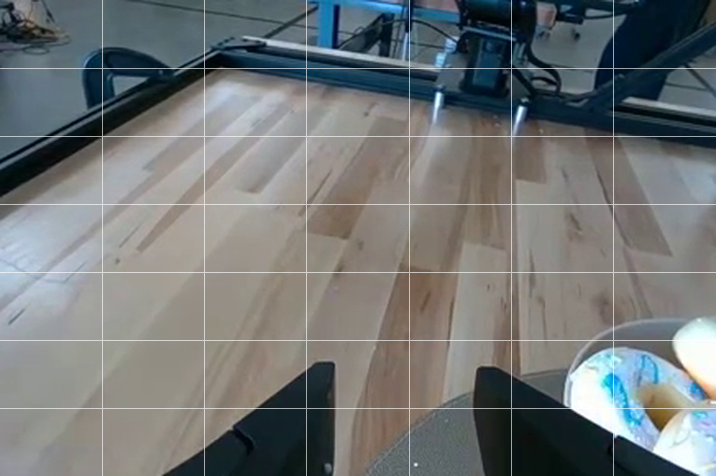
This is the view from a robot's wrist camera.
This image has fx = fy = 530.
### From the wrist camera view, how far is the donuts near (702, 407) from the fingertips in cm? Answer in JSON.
{"answer_cm": 16.1}

